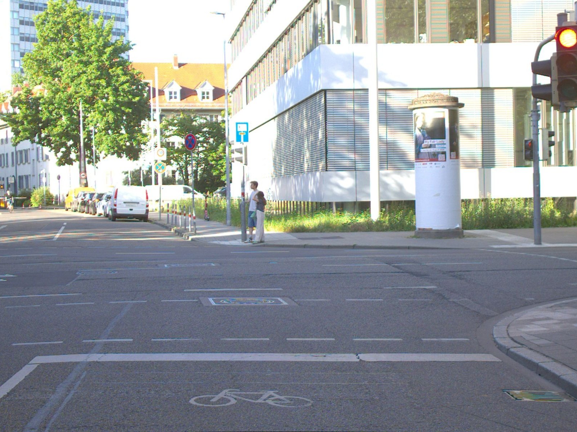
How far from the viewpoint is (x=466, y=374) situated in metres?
10.7

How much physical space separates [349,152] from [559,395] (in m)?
37.5

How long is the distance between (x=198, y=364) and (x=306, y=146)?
150ft

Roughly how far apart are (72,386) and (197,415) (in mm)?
1523

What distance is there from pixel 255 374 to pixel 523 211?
30.8 meters

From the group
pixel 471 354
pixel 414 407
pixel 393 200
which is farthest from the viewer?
pixel 393 200

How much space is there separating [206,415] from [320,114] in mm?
42662

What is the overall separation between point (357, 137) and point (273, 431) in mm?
39431

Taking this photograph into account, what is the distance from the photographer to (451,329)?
13.9 metres

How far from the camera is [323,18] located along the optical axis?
50175mm

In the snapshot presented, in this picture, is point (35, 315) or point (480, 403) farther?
point (35, 315)

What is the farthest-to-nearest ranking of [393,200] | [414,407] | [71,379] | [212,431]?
[393,200] → [71,379] → [414,407] → [212,431]

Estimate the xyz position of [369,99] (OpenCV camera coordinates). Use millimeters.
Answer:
(3102, -4424, 47142)

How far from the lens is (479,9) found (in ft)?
174

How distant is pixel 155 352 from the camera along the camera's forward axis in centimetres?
1172

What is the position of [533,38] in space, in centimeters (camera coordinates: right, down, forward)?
(950, -682, 4784)

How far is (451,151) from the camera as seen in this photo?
118 ft

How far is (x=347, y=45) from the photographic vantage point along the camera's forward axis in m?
46.9

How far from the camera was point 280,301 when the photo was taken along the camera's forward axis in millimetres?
16858

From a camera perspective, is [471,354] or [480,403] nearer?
[480,403]

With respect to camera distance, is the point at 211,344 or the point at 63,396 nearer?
the point at 63,396

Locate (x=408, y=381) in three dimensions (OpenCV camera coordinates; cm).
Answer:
(100, 137, 1030)

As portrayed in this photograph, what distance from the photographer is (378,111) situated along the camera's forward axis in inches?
1858
